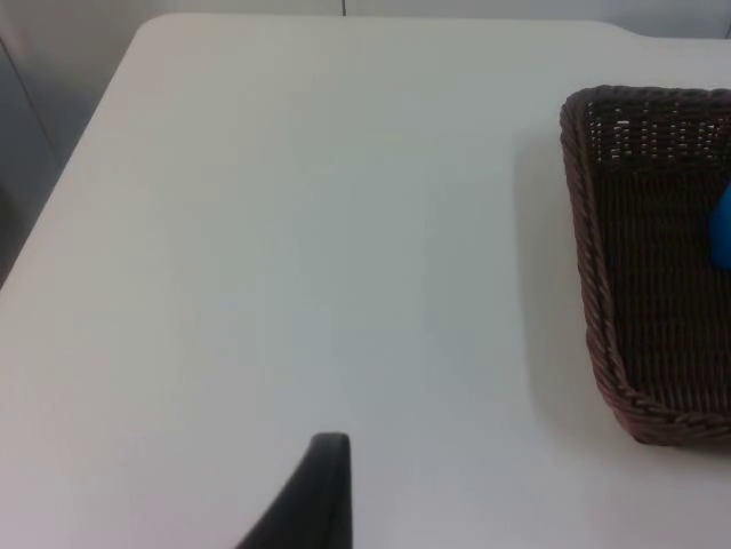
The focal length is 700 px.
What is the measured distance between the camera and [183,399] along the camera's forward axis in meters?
0.450

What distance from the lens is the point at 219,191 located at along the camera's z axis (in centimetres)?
57.1

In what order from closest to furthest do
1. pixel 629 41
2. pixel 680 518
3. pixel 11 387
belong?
1. pixel 680 518
2. pixel 11 387
3. pixel 629 41

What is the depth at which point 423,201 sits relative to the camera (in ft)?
1.842

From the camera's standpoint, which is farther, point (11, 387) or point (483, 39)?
point (483, 39)

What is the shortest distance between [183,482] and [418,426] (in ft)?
0.474

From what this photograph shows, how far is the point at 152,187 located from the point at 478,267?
10.76 inches

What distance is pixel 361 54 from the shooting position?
27.38 inches

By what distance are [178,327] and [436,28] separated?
0.427 meters

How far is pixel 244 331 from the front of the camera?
48.3 cm

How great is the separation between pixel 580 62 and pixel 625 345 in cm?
33.8

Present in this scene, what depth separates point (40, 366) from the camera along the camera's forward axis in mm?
467

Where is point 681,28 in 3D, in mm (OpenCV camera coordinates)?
(320, -266, 728)

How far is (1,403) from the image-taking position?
0.450 meters

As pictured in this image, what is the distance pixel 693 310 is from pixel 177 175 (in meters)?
0.408

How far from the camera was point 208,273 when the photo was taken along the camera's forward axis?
51.6cm

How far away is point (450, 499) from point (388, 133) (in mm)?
334

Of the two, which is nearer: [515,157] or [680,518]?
[680,518]

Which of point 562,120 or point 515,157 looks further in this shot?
point 515,157

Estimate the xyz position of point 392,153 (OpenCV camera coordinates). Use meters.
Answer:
(0.019, -0.114, 0.599)

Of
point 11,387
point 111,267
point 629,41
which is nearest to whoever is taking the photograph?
point 11,387

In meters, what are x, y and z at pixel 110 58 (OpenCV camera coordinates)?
(-0.293, -0.257, 0.798)

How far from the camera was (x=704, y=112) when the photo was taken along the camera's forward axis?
53.6 cm
